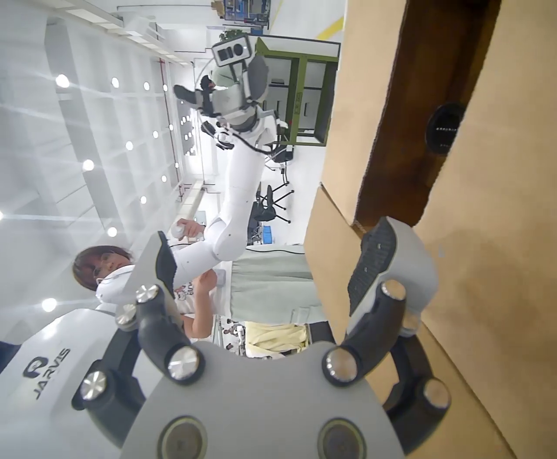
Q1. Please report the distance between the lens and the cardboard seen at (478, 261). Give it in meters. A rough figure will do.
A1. 0.1 m or so.

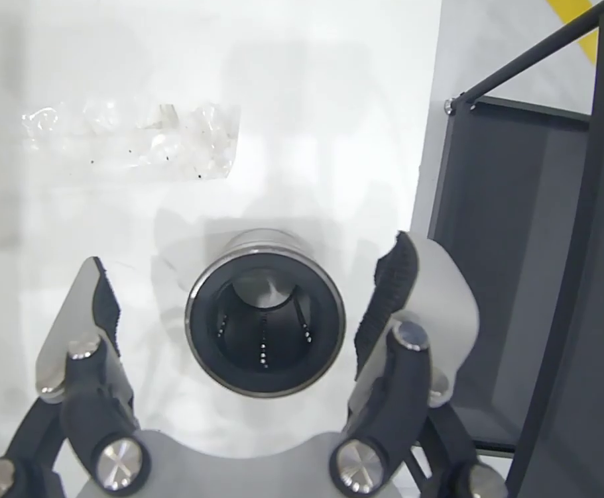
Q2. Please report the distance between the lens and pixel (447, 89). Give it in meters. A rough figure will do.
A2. 0.7 m or so.

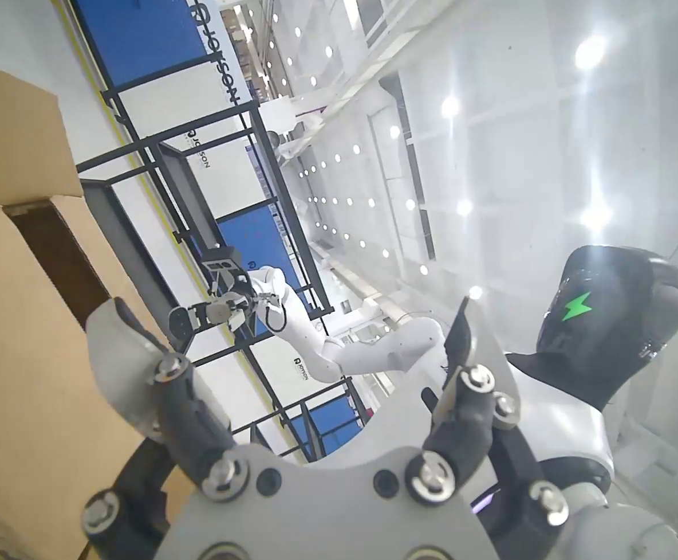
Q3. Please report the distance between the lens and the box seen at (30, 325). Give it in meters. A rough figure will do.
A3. 0.2 m or so.

